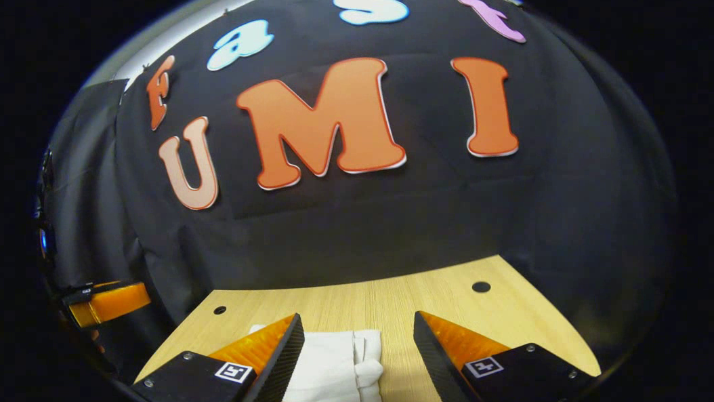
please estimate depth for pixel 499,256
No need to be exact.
Approximately 58 centimeters.

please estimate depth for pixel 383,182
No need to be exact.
Approximately 49 centimeters.

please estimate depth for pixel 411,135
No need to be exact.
Approximately 44 centimeters.

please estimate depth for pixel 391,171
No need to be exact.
Approximately 48 centimeters.

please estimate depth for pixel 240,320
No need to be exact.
Approximately 48 centimeters.

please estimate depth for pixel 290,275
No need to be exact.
Approximately 60 centimeters.

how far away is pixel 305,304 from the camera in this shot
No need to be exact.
Approximately 54 centimeters.

